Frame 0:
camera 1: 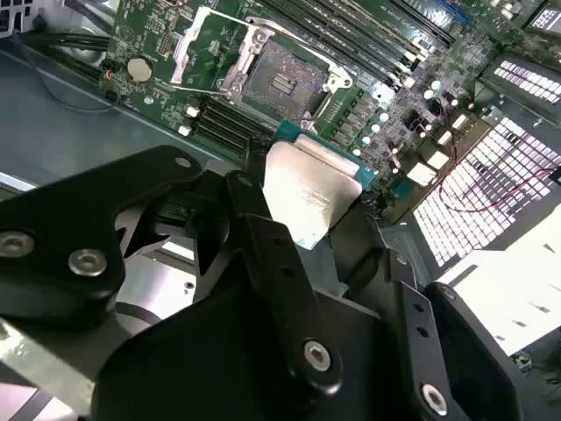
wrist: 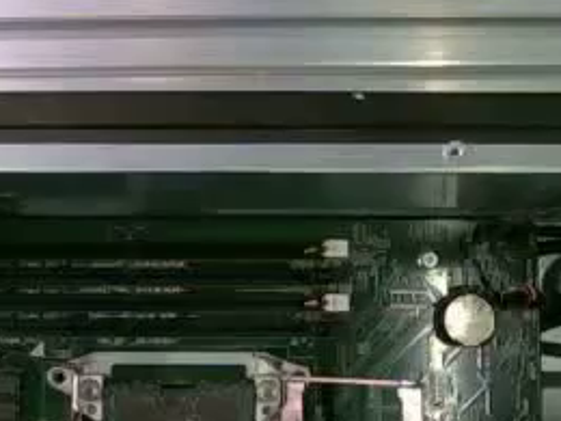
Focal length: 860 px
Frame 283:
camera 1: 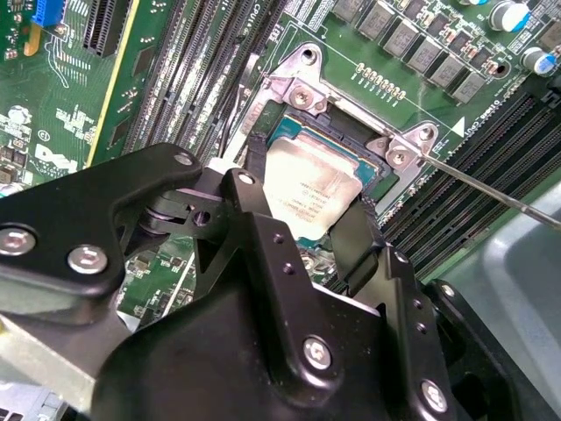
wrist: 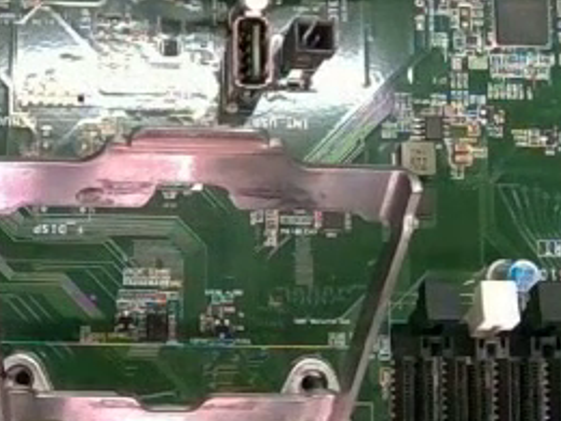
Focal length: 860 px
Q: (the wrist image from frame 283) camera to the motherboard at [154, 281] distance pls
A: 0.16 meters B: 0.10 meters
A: A
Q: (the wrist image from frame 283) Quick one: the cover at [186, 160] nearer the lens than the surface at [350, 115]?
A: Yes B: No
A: A
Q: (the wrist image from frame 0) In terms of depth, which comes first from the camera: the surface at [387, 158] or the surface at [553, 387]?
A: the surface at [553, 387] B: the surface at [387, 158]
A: B
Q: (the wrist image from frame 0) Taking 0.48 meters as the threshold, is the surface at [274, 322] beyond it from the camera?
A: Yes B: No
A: B
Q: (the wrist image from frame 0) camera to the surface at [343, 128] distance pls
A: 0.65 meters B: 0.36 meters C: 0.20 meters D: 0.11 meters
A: C
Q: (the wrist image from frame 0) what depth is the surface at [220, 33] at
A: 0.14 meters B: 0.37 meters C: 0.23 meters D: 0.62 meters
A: B
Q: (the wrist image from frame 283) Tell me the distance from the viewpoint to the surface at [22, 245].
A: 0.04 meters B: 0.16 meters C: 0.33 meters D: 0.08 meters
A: B
